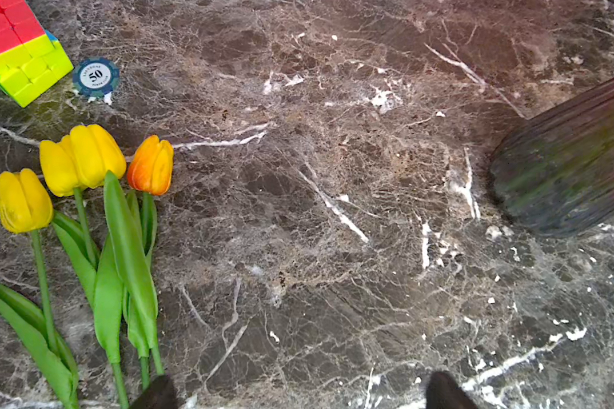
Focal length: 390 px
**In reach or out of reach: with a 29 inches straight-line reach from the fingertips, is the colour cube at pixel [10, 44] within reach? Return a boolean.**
True

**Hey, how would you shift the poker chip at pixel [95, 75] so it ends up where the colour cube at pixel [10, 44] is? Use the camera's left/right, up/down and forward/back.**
1.3 inches to the left, 0.3 inches up, 2.4 inches back

